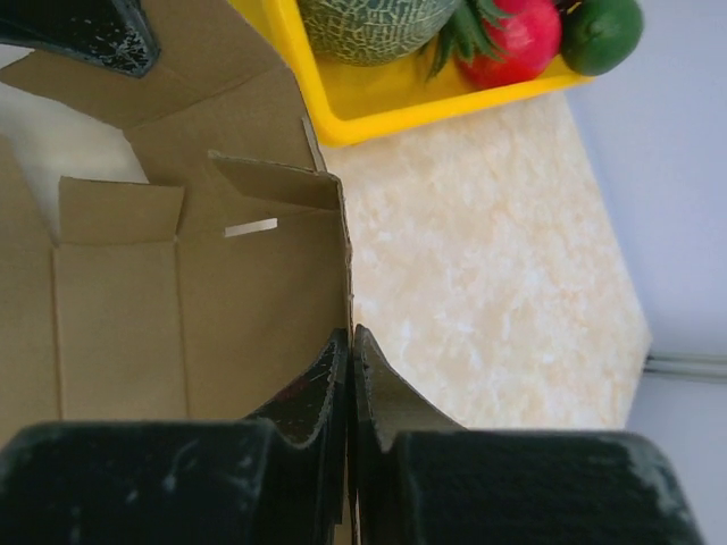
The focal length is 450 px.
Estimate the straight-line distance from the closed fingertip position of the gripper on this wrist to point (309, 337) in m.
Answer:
0.03

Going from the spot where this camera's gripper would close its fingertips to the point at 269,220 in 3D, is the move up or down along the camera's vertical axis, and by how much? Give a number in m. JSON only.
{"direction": "up", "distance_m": 0.043}

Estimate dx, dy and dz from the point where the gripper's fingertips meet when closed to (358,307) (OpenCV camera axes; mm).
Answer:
(0, 1, 153)

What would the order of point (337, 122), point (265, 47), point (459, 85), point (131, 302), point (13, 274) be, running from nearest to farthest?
point (265, 47), point (13, 274), point (131, 302), point (337, 122), point (459, 85)

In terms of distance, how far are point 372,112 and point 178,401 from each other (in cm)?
22.8

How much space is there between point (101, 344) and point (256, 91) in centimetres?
12.2

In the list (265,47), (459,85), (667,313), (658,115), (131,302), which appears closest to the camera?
(265,47)

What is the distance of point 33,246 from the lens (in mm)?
175

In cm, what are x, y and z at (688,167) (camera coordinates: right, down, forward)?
(38.6, -12.9, 52.1)

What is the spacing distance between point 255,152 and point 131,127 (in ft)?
0.25

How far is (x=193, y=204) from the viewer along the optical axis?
0.20m

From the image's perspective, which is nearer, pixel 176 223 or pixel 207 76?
pixel 207 76

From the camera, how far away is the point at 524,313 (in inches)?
17.36

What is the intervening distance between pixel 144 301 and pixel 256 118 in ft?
0.32

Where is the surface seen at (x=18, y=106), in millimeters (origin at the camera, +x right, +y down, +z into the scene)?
(-146, -72, 186)

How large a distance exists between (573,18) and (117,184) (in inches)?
14.74

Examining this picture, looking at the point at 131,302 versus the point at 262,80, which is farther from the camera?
the point at 131,302

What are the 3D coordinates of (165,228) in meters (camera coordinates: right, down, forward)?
(-0.089, -0.021, 0.199)

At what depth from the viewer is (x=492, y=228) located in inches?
16.30

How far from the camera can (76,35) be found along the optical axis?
0.408 ft

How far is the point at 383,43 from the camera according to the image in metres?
0.23

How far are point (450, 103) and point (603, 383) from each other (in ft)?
1.46

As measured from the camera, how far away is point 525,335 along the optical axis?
440 mm

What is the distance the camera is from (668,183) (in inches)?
21.45

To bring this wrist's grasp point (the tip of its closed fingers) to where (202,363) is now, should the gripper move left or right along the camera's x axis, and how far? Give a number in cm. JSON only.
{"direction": "left", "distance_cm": 6.6}

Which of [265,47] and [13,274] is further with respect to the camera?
[13,274]

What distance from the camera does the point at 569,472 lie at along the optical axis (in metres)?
0.03
